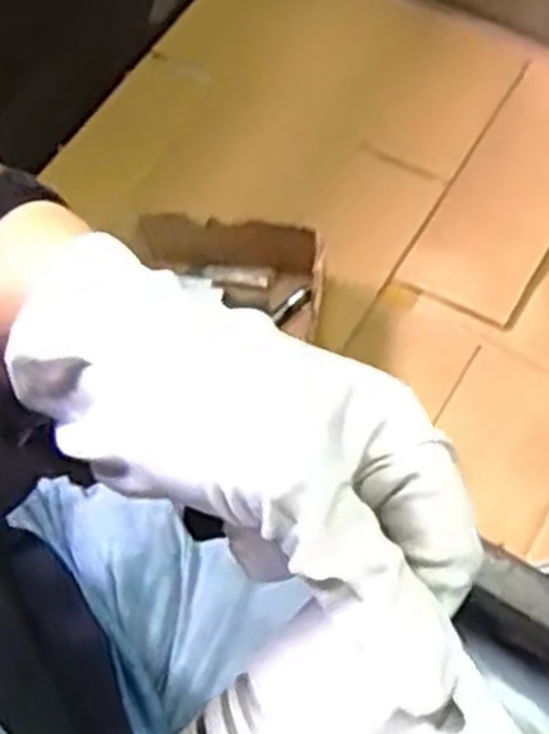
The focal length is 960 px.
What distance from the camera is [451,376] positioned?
95.6 centimetres

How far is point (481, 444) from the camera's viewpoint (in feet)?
3.047

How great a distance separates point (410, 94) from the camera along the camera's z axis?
111.1 cm

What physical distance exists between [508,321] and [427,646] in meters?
0.785

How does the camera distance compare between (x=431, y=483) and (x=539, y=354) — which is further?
(x=539, y=354)

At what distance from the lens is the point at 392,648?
0.745ft

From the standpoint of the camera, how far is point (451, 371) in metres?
0.958

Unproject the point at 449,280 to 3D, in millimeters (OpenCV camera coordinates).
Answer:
(186, -92, 1005)

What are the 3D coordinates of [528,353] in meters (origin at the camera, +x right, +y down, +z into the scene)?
(0.257, -0.014, 0.957)

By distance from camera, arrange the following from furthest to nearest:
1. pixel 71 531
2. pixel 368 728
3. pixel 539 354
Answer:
pixel 539 354 > pixel 71 531 > pixel 368 728

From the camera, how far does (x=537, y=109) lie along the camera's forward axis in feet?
3.548

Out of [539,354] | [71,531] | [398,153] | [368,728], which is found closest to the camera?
[368,728]

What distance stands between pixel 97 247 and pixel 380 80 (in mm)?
930

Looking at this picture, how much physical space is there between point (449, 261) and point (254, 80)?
0.333 m

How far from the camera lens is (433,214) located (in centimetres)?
104.4

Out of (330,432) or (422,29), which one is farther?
(422,29)

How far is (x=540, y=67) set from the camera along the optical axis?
3.621ft

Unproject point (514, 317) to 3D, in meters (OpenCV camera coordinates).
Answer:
(0.248, -0.052, 0.975)

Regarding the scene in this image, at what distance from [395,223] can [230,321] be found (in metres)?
0.813

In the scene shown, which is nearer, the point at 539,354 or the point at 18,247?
the point at 18,247

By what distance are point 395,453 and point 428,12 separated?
1.025m

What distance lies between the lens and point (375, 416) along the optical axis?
0.244 metres

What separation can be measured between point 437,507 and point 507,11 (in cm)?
99.3
